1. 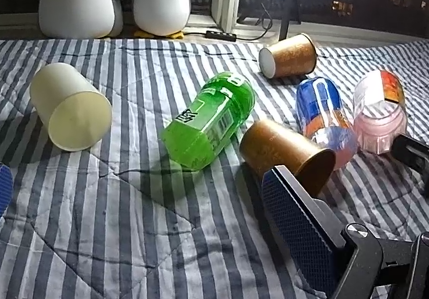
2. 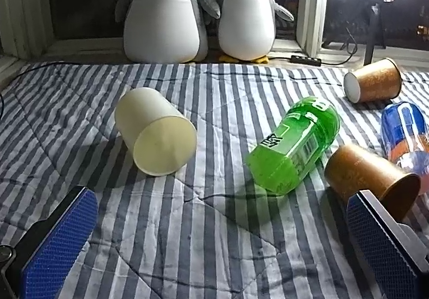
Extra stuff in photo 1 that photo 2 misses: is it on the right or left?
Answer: right
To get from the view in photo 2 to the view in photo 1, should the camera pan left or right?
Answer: right
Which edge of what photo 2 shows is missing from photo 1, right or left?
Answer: left
